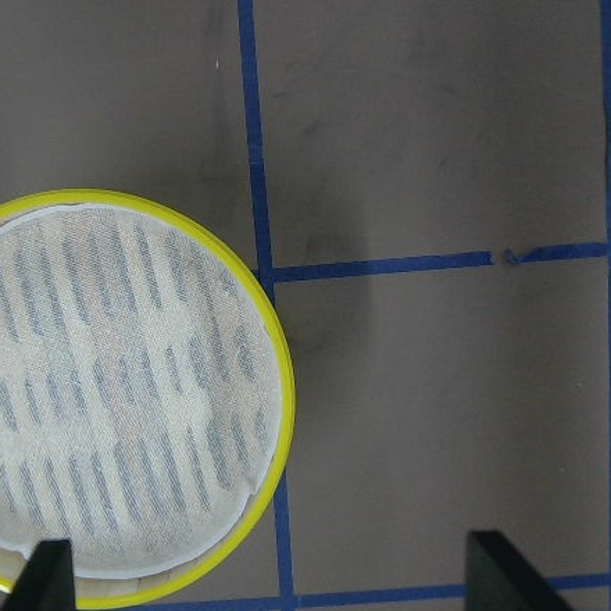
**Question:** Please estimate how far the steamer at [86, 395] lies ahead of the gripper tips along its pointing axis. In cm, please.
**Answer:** 22.6

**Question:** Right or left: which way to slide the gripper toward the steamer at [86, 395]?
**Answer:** left

